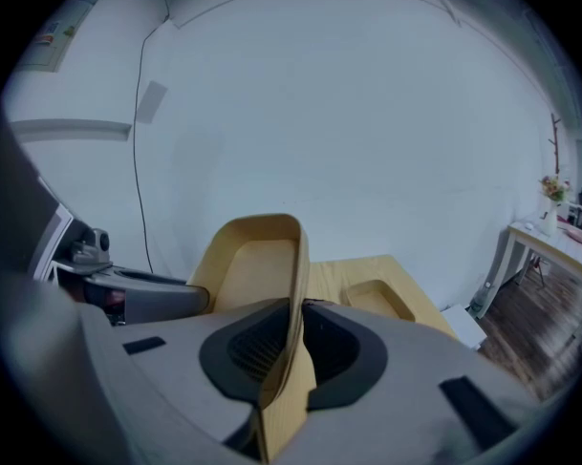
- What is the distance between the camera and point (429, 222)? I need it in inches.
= 16.6
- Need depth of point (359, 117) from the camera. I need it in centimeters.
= 34.8
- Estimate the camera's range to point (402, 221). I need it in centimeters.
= 44.0
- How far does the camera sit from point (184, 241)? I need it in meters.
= 0.597
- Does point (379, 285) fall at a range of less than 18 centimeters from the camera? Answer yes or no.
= no
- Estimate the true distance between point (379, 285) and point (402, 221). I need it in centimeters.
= 27.4
